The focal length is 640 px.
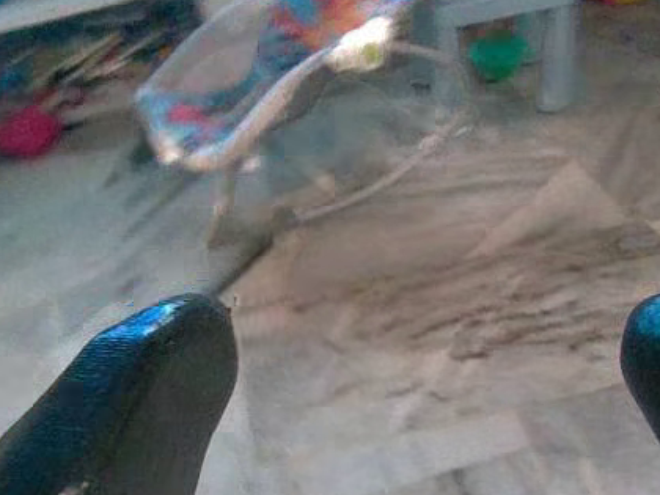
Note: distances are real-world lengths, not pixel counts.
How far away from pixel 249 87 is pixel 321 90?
20.6 cm

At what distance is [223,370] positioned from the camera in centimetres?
10.1

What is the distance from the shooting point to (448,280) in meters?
1.055

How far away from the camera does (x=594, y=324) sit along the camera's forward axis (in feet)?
3.073

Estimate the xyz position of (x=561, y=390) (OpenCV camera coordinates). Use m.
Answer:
(0.331, 0.205, 0.870)

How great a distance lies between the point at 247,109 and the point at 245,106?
0.018 meters

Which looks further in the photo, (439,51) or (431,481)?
(439,51)

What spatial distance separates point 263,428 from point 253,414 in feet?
0.094

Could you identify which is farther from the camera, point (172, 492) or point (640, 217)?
point (640, 217)

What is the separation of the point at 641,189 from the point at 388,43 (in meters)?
0.534

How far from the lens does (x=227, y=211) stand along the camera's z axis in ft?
3.774

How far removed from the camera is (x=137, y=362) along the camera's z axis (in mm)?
75

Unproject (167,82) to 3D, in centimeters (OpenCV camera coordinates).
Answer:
(-31.4, -32.1, 130.1)

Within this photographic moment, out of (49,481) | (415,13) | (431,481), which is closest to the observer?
(49,481)

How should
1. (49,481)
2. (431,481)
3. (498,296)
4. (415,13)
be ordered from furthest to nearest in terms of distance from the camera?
1. (415,13)
2. (498,296)
3. (431,481)
4. (49,481)

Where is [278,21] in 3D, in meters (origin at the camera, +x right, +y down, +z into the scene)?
(-0.101, -0.465, 1.357)

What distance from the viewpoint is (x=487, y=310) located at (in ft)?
3.267

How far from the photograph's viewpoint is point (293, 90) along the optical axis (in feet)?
3.592

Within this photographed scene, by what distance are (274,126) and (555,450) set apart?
2.290ft

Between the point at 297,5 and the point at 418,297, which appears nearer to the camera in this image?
the point at 418,297

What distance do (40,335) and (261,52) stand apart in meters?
0.688

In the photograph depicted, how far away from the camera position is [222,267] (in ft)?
3.880

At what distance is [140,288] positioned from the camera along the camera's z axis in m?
1.188
